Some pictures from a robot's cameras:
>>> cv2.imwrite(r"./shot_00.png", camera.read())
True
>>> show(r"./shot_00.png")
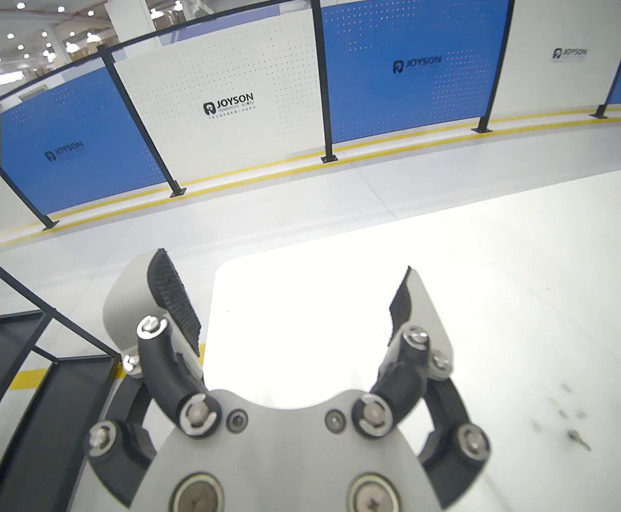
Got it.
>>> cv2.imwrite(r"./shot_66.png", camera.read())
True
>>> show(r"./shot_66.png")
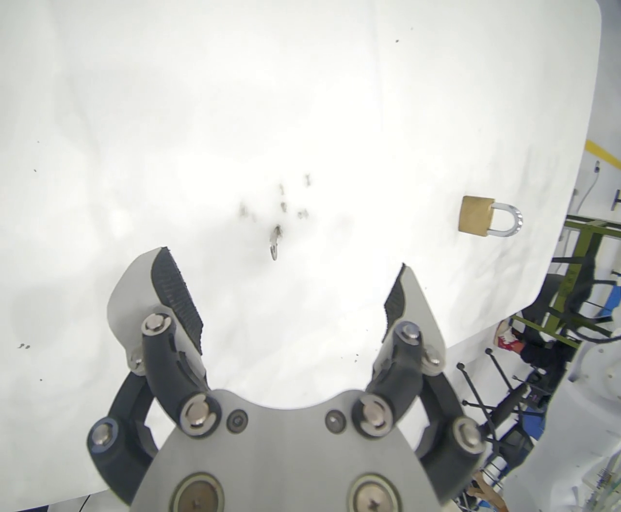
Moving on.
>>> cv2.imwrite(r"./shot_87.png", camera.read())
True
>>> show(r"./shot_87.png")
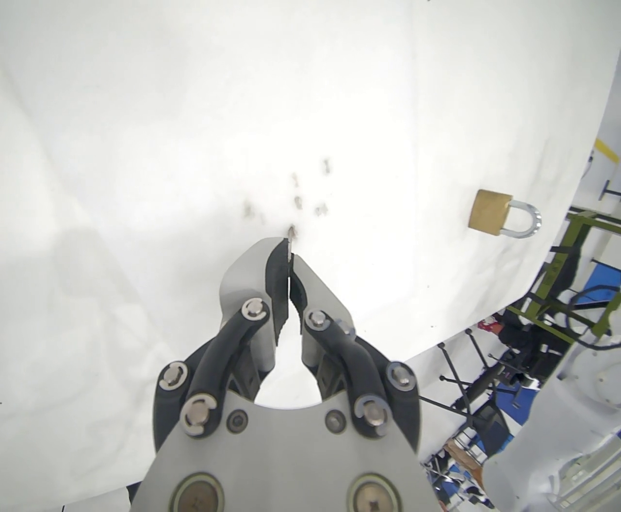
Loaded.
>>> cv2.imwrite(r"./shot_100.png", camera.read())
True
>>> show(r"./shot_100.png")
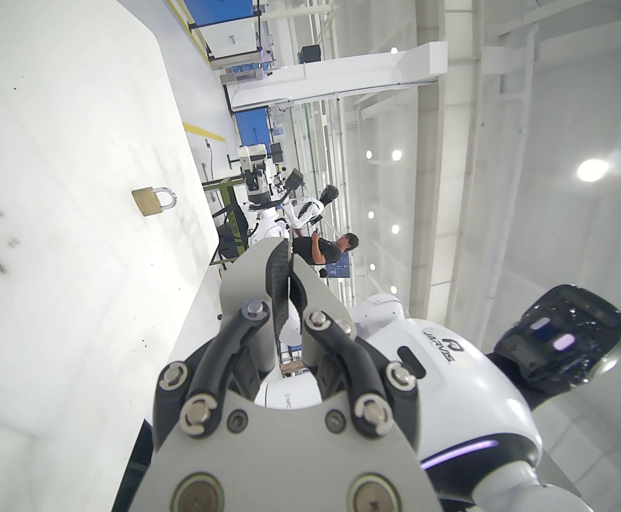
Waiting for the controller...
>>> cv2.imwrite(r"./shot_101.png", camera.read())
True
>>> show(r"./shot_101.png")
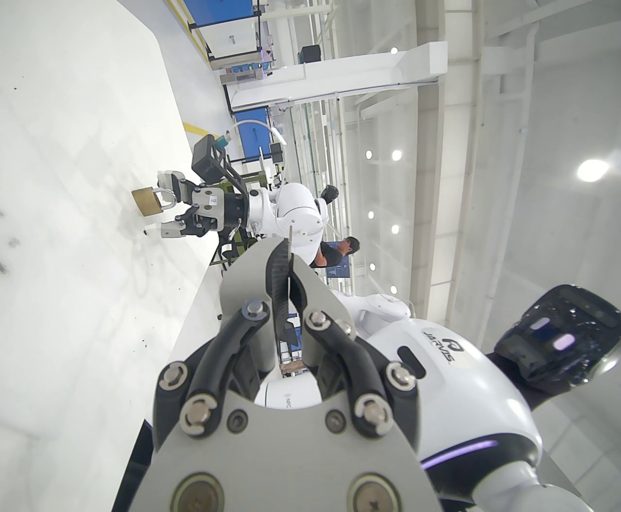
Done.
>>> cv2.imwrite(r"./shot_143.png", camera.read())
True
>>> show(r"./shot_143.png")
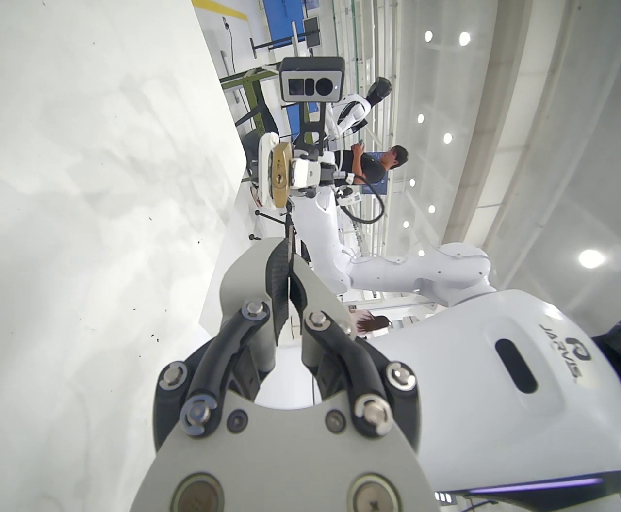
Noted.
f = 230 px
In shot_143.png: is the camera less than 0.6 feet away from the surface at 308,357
yes
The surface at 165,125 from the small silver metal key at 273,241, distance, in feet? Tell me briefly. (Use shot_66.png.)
Close to 0.3 feet.
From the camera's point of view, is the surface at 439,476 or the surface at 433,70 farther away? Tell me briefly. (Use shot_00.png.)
That's the surface at 433,70.
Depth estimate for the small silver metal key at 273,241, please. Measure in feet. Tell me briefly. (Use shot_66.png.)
Roughly 0.6 feet from the viewpoint.
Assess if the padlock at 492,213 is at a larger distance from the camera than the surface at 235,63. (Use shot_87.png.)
yes
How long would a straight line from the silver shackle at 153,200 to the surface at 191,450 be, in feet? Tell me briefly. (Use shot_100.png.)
My estimate is 1.3 feet.
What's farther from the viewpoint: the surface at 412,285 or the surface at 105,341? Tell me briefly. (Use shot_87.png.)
The more distant is the surface at 412,285.
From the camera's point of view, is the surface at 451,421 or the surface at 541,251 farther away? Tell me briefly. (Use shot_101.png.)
My answer is the surface at 541,251.
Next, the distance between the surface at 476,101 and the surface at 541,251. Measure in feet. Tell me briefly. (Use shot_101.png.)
About 6.6 feet.
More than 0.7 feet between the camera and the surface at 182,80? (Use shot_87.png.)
no
